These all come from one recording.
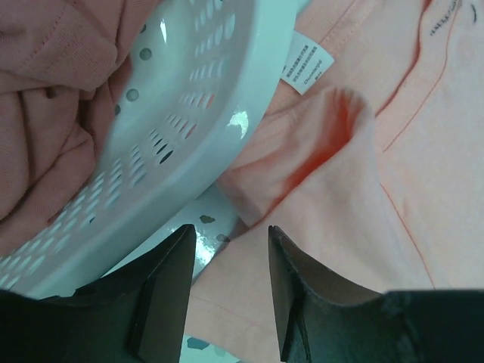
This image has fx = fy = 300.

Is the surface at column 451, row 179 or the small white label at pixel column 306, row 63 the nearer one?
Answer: small white label at pixel column 306, row 63
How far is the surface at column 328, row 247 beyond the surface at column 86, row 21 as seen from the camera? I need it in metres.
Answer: 0.095
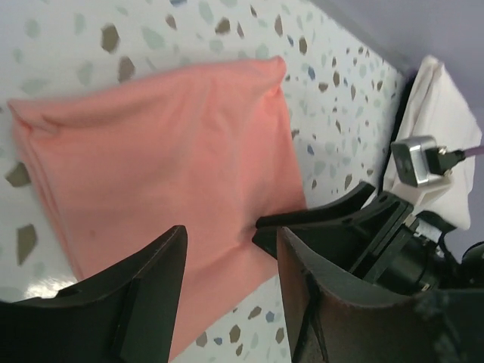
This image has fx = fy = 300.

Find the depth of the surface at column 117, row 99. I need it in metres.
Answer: 0.204
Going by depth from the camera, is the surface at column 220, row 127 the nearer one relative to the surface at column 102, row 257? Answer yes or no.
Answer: no
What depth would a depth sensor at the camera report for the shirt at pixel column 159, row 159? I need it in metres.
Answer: 0.222
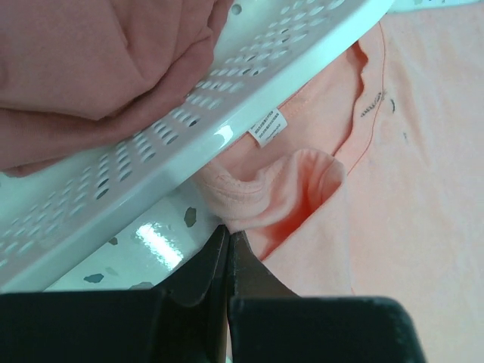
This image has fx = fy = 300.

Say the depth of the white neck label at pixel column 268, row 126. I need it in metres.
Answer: 0.188
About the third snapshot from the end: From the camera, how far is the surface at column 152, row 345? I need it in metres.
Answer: 0.078
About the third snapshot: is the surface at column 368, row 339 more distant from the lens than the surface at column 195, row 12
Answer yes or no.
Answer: no
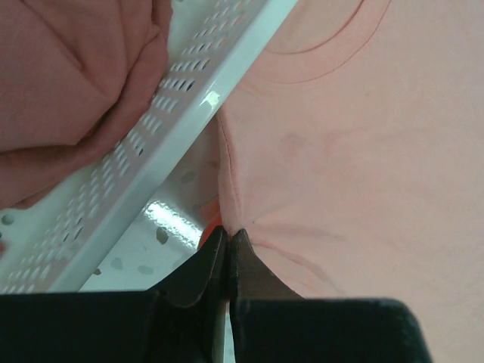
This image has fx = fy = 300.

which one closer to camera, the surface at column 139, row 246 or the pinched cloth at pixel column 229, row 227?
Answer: pinched cloth at pixel column 229, row 227
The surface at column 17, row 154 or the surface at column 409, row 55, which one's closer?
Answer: surface at column 17, row 154
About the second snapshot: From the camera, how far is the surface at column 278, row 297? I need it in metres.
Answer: 0.340
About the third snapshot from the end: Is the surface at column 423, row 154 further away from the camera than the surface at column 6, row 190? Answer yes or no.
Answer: yes
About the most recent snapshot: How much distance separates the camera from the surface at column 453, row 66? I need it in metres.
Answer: 0.250
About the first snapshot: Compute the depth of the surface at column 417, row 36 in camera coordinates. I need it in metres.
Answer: 0.171
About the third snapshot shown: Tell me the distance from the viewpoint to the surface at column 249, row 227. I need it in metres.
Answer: 0.148
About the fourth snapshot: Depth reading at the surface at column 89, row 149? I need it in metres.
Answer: 0.153
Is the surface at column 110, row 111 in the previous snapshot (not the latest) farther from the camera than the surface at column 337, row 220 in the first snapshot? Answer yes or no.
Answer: no
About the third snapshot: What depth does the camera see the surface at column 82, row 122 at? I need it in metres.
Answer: 0.141
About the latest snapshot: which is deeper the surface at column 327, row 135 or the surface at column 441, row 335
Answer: surface at column 441, row 335
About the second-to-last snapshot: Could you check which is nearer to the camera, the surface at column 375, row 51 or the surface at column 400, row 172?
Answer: surface at column 375, row 51
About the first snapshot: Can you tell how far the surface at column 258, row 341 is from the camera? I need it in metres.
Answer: 0.206
